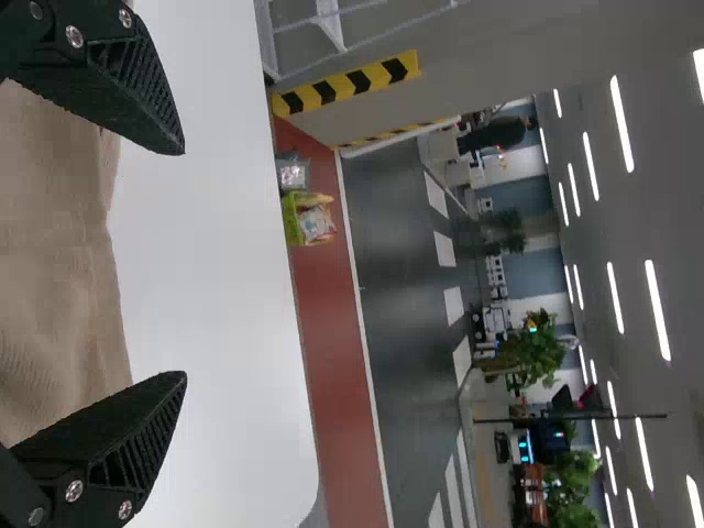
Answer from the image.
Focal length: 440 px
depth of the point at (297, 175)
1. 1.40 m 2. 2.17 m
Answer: 2
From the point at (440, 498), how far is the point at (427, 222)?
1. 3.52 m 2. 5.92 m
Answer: 1
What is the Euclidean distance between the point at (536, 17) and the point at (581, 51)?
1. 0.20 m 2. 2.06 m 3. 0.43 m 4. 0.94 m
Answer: 3
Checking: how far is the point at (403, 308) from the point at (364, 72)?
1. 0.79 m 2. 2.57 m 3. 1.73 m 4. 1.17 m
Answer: 2
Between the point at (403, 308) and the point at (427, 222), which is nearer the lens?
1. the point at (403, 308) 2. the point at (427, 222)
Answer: 1
